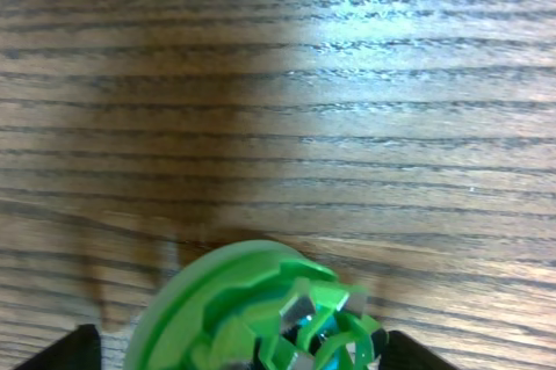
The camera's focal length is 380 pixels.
i need the depth for the green toy located at 258,341
[inches] 3.0 inches
Where do I need to move, side to side and up and down, to be pointing at the green toy located at 258,341 in inches? Right: 0.2 inches / up: 0.6 inches
